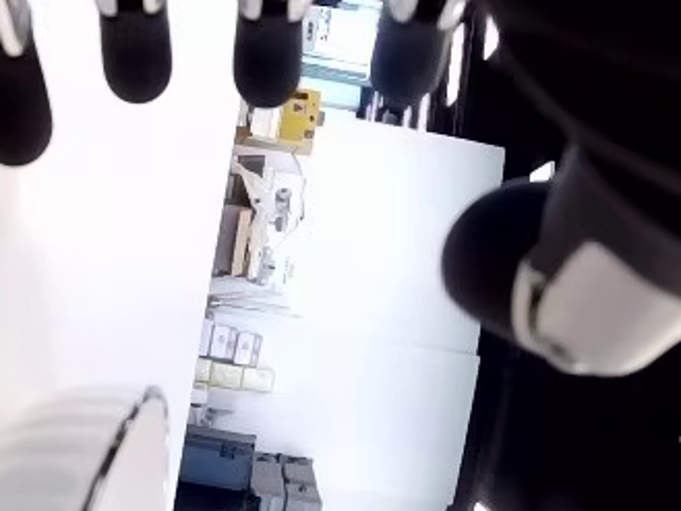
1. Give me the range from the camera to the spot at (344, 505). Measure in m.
Approx. 4.07 m
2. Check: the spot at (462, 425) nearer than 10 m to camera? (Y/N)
Y
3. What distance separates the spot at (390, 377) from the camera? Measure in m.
Approx. 4.14 m
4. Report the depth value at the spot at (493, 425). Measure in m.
Approx. 4.10 m
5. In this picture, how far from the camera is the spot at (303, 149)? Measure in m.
Approx. 4.03 m
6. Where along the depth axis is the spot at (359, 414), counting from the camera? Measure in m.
Approx. 4.12 m
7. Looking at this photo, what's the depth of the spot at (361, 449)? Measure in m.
Approx. 4.12 m
